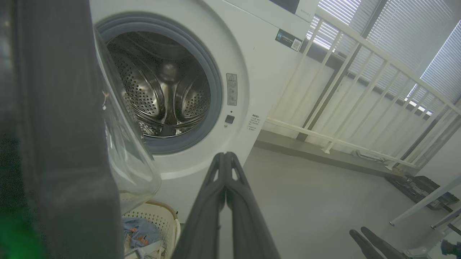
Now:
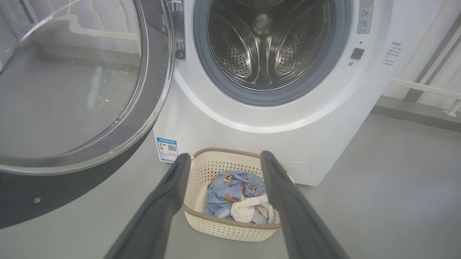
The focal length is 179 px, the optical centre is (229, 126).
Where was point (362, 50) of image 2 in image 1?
[233, 117]
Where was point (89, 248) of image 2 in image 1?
out of view
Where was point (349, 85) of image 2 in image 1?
[226, 142]
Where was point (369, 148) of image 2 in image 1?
[264, 182]
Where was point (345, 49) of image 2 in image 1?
[220, 114]
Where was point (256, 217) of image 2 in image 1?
out of view
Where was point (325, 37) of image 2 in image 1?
[205, 104]
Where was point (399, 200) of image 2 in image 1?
[279, 231]
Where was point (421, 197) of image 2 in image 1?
[297, 225]
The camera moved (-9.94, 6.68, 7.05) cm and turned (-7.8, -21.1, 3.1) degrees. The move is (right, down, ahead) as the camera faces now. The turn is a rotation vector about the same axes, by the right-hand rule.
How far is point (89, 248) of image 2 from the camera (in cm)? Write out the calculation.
Same point in image 1: out of view, so can't triangulate
Depth ≈ 40.8 cm
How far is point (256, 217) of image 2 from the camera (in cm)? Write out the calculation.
Same point in image 1: out of view, so can't triangulate
Depth ≈ 46.2 cm
